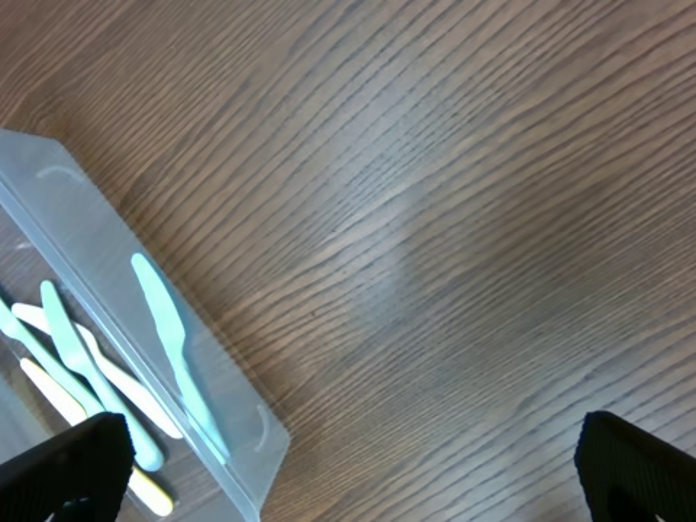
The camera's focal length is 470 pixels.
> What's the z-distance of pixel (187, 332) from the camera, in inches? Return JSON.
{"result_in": 13.8}
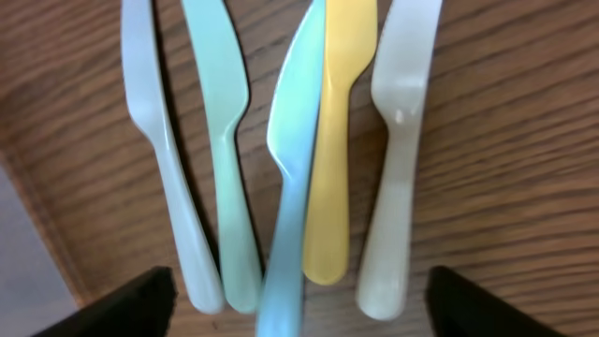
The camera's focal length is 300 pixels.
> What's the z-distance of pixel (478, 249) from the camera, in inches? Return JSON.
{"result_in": 5.6}
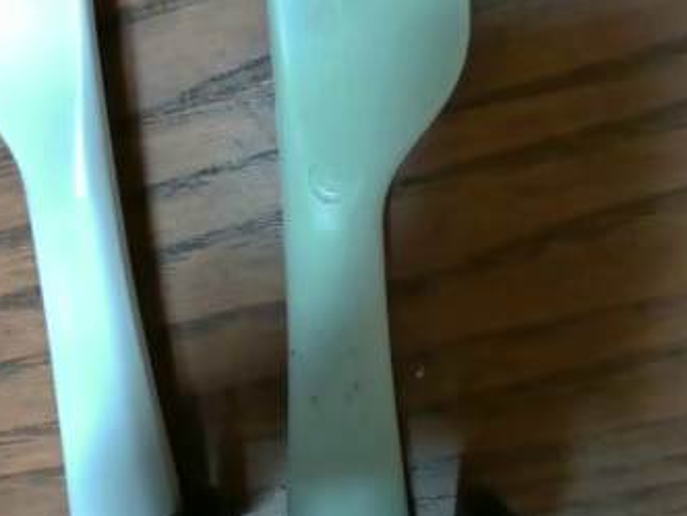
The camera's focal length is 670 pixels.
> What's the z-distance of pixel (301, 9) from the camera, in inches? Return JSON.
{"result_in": 3.0}
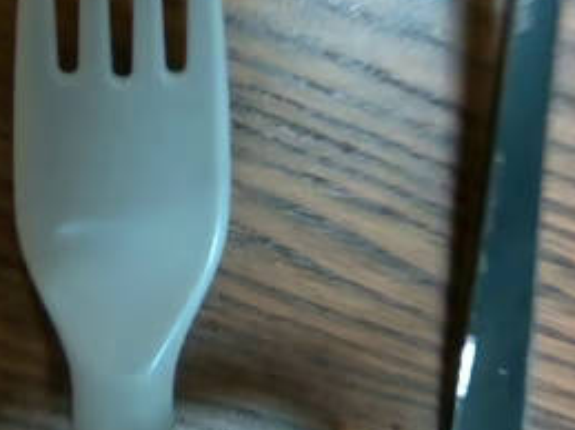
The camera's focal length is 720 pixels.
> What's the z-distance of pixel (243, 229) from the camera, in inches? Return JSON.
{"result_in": 3.6}
